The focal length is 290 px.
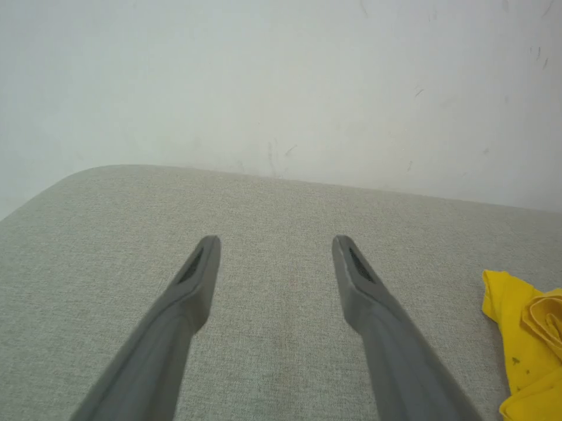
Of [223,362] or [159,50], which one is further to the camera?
[159,50]

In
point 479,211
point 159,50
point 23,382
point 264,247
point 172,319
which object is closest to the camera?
point 172,319

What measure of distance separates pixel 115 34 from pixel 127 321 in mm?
473

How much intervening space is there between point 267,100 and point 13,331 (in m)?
0.44

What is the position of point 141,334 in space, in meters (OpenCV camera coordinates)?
(-0.031, 0.028, 0.065)

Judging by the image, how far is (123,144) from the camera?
1.869ft

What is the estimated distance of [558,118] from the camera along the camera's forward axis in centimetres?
45.2

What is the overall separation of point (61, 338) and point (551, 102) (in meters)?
0.69

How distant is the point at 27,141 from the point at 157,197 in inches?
18.28

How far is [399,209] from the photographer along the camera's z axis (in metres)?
0.34

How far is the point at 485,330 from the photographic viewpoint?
0.20 meters

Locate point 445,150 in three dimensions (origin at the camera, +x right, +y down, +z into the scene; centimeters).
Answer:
(29.7, -10.9, 50.7)

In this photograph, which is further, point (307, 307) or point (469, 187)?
point (469, 187)

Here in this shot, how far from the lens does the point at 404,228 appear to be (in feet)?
1.01

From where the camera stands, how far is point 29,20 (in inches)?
17.71

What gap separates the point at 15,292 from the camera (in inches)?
8.67

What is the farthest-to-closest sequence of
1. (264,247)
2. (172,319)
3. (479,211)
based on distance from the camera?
(479,211)
(264,247)
(172,319)

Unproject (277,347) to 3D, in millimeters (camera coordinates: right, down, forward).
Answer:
(-2, 91, 191)

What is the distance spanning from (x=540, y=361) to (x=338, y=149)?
420mm

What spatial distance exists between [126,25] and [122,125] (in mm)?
177

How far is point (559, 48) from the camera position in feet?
1.30

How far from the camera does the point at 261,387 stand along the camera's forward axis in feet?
0.56

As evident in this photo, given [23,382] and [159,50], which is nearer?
[23,382]
